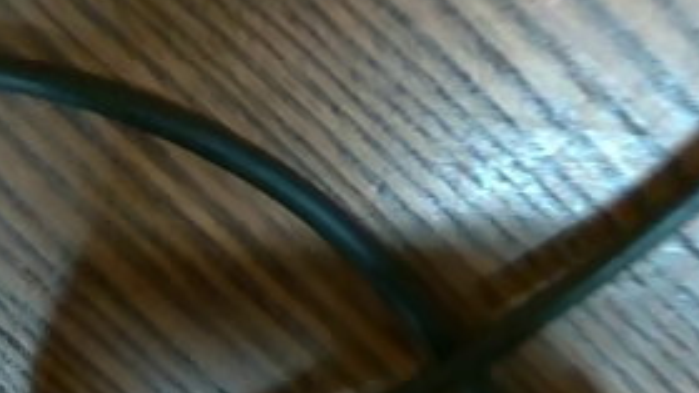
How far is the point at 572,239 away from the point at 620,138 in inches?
0.52

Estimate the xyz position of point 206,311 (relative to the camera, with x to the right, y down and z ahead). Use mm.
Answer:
(-18, 14, 100)

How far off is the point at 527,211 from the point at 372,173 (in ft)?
0.063

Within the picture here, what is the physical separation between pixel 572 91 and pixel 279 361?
0.159ft

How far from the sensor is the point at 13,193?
9.7cm

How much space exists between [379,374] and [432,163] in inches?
1.07

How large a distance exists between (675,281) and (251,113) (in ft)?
0.182

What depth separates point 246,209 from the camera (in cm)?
9.8

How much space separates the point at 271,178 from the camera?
0.097m

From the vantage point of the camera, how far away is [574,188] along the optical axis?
9.8 centimetres

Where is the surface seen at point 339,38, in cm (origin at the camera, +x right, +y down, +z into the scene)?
(-0.1, -1.8, 9.5)

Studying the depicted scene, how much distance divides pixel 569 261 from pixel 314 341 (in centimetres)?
3.3

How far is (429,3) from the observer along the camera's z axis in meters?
0.094

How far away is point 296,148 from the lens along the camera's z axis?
97 mm

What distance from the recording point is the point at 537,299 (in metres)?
0.100

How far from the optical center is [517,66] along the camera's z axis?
0.096m

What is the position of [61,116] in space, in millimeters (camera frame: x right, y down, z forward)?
(-34, -9, 95)

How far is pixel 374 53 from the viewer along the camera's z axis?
95 mm
